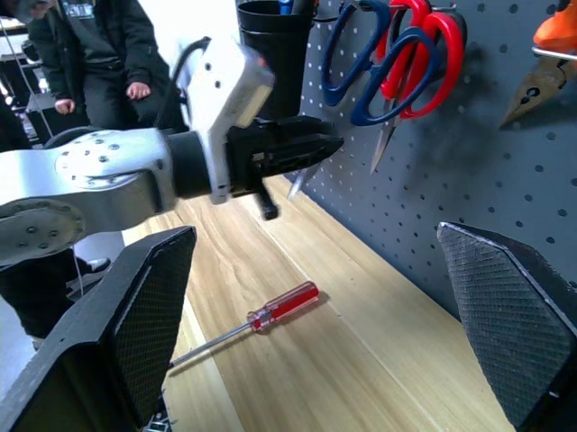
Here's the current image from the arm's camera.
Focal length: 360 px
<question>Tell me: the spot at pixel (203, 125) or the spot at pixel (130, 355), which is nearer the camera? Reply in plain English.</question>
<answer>The spot at pixel (130, 355) sits closer.</answer>
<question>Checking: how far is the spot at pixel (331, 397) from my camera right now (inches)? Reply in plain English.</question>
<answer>The spot at pixel (331, 397) sits about 12.2 inches away.</answer>
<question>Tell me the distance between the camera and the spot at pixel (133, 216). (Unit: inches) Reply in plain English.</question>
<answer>Close to 9.5 inches.</answer>
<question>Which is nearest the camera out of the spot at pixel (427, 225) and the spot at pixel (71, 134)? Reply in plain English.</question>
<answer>Should be the spot at pixel (71, 134).</answer>
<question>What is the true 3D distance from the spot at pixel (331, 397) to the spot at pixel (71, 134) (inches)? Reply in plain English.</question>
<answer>Roughly 11.7 inches in a straight line.</answer>
